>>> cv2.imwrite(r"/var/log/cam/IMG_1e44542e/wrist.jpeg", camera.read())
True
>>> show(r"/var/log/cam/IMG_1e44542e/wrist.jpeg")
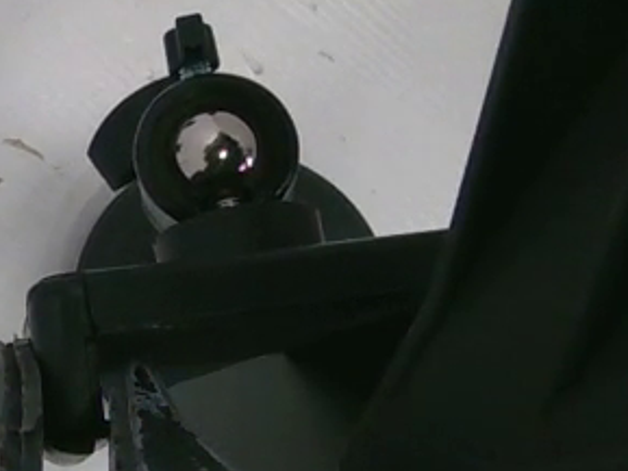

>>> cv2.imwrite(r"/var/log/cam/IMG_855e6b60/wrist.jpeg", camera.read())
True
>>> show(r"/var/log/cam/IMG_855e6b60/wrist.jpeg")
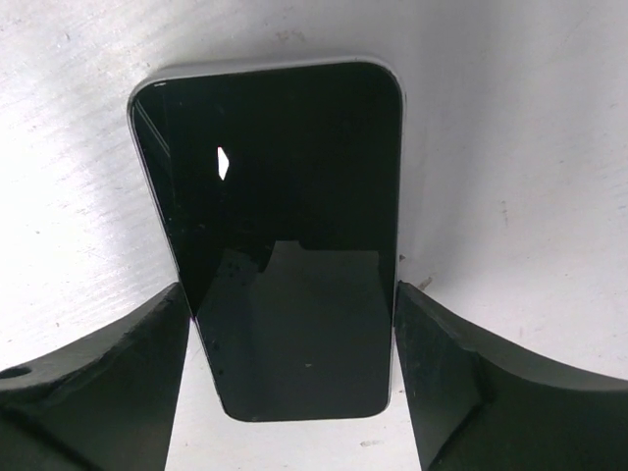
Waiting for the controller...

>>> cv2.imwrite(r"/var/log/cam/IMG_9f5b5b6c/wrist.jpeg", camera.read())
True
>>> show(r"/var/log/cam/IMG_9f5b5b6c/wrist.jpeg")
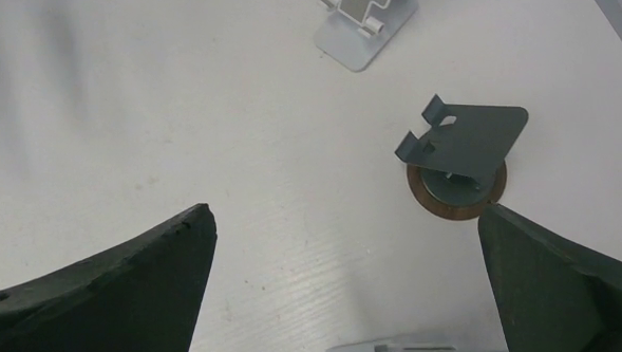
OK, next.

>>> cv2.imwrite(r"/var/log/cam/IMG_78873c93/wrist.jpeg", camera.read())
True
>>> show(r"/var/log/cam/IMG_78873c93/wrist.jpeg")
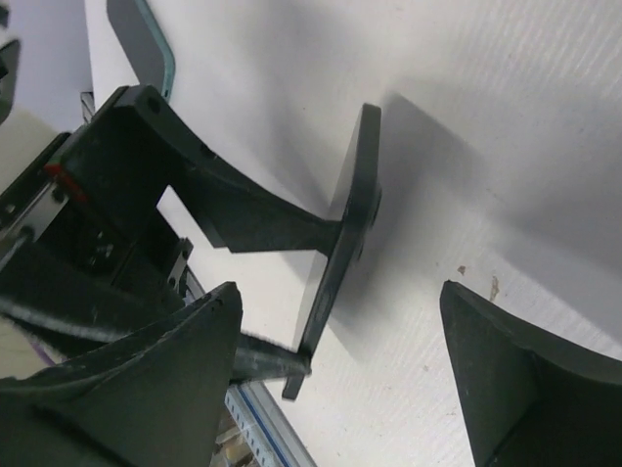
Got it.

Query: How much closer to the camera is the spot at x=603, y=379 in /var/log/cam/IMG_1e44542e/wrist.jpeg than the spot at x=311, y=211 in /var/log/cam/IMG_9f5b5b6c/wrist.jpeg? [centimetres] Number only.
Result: 34.7
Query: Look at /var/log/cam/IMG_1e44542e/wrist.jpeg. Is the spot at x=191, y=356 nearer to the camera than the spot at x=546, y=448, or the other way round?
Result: spot at x=546, y=448
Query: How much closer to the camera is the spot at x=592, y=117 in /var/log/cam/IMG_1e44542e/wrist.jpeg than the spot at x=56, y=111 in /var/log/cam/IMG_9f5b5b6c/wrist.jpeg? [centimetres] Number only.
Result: 39.4
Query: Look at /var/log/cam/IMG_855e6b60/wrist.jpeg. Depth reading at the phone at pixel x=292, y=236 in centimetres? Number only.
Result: 12.4
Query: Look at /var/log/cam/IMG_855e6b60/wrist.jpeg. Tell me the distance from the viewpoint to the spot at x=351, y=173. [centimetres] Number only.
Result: 11.5
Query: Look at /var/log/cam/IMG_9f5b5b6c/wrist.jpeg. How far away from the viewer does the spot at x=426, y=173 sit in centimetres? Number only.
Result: 41.8
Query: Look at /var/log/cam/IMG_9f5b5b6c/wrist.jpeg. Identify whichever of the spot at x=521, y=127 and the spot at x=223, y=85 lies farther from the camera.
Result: spot at x=223, y=85
